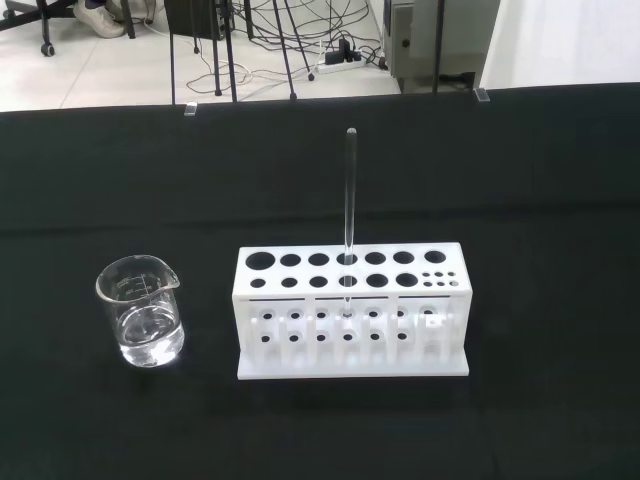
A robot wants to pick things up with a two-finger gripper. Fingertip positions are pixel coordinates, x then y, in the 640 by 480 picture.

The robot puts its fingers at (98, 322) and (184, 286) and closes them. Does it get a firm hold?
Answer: Yes

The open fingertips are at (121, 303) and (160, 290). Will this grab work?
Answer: No

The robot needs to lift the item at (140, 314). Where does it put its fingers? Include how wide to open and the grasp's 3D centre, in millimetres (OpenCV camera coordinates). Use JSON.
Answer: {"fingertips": [[93, 311], [186, 282]], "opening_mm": 90, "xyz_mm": [-180, 55, 607]}

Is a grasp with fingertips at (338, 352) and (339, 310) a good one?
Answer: No

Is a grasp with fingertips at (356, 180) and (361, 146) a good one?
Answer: Yes

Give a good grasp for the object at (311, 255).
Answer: [[320, 161], [380, 162]]

